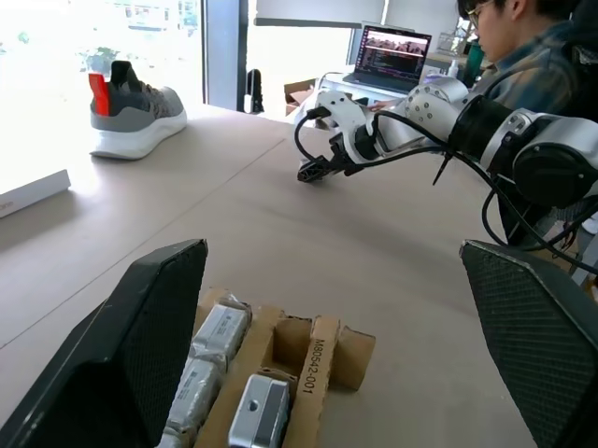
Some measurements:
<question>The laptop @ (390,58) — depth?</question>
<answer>about 61.1 inches</answer>
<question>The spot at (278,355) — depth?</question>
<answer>about 10.5 inches</answer>
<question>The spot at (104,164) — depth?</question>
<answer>about 20.6 inches</answer>
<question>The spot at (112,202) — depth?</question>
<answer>about 17.4 inches</answer>
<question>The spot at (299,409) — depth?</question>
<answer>about 8.3 inches</answer>
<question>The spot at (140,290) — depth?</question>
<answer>about 2.7 inches</answer>
